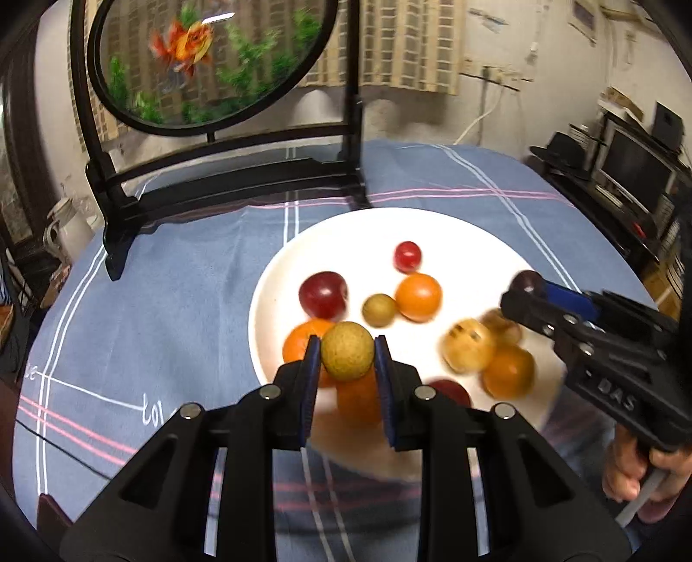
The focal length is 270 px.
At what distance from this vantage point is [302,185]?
1.065ft

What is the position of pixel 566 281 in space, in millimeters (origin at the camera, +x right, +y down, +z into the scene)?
(264, 8, 237)

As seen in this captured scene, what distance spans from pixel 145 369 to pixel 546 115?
157.6cm

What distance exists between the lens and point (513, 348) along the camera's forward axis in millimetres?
152

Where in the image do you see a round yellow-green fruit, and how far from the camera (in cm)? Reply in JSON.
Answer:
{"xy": [347, 351], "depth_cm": 11.0}

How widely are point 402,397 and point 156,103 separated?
1.160 ft

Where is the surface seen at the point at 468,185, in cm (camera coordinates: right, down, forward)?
(19.0, -13.8, 36.6)

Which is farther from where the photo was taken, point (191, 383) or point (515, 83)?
point (515, 83)

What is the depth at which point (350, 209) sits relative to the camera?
33.2 centimetres

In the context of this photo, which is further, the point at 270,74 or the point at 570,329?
the point at 270,74

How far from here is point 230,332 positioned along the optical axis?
0.661 feet

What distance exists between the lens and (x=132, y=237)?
0.296 metres

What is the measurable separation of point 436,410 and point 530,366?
0.415ft

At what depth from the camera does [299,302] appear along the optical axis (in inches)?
8.47

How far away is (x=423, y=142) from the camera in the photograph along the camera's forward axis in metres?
0.939

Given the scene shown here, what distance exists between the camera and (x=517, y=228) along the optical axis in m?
0.297

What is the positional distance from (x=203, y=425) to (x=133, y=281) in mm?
280

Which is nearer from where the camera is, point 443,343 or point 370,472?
point 370,472
